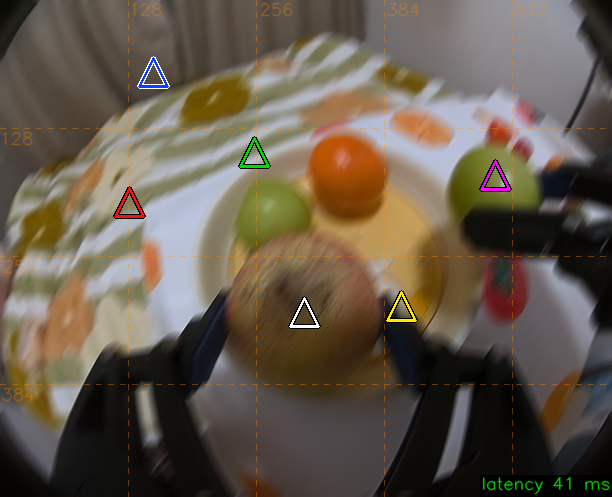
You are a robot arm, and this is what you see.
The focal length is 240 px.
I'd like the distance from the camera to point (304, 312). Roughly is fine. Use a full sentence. The estimated depth of point (304, 312) from the camera is 84 mm.
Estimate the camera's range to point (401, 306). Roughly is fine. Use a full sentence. The estimated depth of point (401, 306) from the camera is 145 mm.
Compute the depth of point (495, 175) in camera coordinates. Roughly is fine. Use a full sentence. Measured from the camera, point (495, 175) is 76 mm away.
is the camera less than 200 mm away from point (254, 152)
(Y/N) N.
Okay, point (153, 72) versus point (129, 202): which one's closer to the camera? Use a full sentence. Of point (153, 72) and point (129, 202), the lower depth value goes to point (129, 202).
